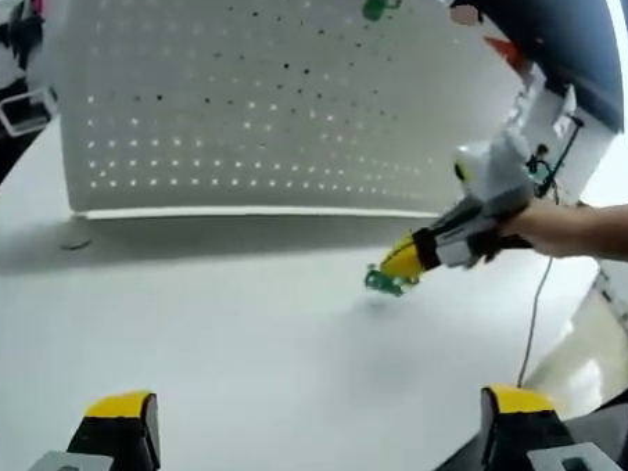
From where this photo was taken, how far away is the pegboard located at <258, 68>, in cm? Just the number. 27.8
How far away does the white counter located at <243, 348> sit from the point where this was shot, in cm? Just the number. 24.8
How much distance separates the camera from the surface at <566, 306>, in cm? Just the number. 54.1
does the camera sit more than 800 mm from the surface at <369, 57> No.
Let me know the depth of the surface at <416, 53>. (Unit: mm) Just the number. 330
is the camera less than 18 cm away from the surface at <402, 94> No.
